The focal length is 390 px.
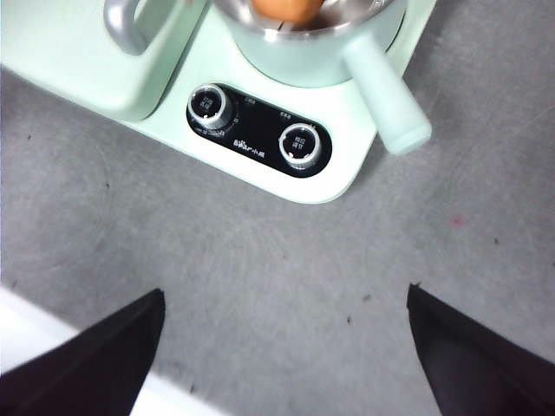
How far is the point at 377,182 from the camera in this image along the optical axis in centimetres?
37.5

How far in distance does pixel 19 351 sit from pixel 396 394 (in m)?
0.377

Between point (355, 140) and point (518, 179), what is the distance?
16.0 centimetres

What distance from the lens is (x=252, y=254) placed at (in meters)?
0.383

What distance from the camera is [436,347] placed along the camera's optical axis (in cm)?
10.1

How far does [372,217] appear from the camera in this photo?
1.221ft

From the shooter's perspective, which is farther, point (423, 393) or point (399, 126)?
point (423, 393)

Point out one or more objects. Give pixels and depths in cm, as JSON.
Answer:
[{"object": "steamer", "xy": [312, 52], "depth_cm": 27.0}]

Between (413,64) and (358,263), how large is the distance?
20.1 cm

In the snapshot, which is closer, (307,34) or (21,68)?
(307,34)

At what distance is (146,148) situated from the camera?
0.412 m

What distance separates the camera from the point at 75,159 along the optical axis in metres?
0.422

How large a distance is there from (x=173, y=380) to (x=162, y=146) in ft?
0.766

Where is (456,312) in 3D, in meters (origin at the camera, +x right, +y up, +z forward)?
(0.045, -0.028, 0.102)

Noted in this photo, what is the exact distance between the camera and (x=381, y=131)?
26.0 cm

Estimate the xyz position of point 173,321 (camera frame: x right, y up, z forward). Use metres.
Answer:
(-0.109, -0.112, 0.385)

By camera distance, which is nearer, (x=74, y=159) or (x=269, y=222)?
(x=269, y=222)

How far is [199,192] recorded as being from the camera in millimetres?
399
